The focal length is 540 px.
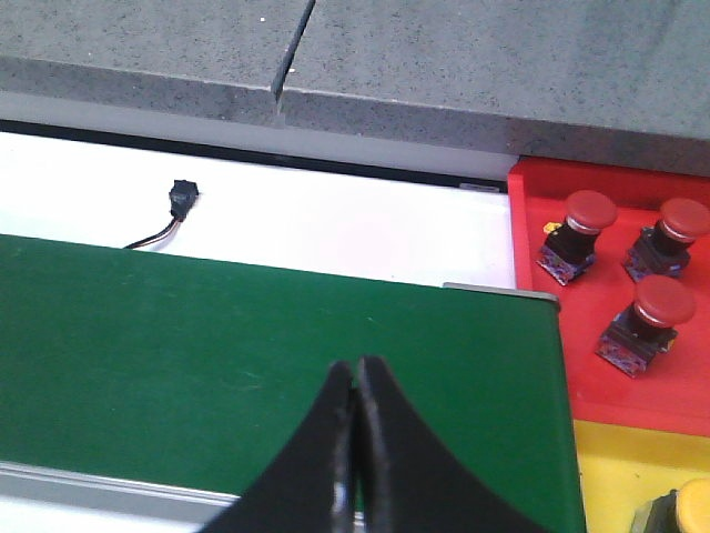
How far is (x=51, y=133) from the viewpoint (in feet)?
1.815

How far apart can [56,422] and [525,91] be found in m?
0.424

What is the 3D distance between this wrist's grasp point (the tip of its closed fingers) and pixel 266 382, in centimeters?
21.6

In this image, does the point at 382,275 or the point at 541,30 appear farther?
the point at 541,30

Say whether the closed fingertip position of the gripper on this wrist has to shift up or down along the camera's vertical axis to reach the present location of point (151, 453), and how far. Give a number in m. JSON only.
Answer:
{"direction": "down", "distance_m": 0.074}

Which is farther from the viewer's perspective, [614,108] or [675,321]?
[614,108]

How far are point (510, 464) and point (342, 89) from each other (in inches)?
12.45

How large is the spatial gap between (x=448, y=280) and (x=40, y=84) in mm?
401

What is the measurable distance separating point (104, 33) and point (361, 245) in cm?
30.2

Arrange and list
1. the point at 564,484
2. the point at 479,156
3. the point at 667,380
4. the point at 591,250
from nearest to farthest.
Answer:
the point at 564,484, the point at 667,380, the point at 591,250, the point at 479,156

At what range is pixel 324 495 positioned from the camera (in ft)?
0.219

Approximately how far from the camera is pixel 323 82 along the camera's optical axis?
468 millimetres

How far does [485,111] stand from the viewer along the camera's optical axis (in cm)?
45.2

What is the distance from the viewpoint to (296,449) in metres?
0.079

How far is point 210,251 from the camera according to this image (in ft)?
1.542

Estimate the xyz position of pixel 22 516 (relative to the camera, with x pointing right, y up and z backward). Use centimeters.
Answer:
(-19.9, -15.9, -33.1)

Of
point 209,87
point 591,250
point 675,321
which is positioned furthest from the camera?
point 209,87

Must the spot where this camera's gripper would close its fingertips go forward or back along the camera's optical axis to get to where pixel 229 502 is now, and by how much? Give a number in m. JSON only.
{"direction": "forward", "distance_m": 0.166}

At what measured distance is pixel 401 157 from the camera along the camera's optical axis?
1.709 feet

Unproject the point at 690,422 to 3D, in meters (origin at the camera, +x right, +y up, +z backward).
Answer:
(0.217, -0.108, -0.352)

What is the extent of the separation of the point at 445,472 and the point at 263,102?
0.437 meters

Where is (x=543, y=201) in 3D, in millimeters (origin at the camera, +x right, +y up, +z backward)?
(181, 50, -519)

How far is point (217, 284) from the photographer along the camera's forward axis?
1.186ft

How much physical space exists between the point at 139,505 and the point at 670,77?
0.541 meters

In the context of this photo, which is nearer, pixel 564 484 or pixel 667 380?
pixel 564 484

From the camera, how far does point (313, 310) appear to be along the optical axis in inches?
13.89

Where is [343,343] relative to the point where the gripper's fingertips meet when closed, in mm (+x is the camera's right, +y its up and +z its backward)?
(-8, -24, -223)
